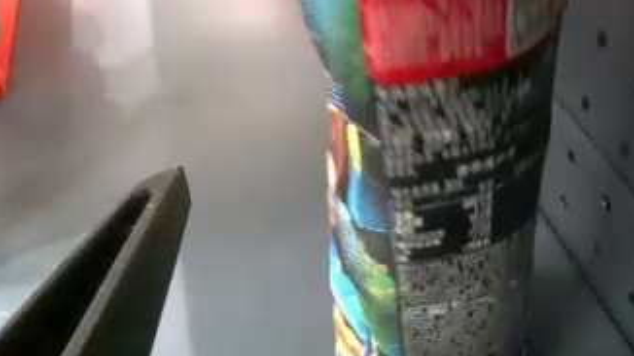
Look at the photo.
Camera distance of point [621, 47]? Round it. Relative to the camera, point [621, 47] sits at a depth of 19 centimeters.
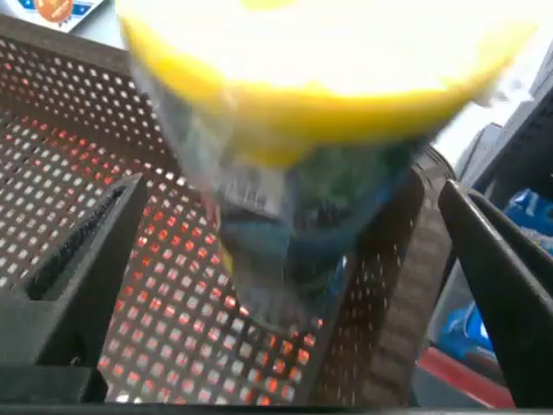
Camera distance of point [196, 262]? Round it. Relative to the camera, point [196, 262] sits at a depth of 26 centimeters.
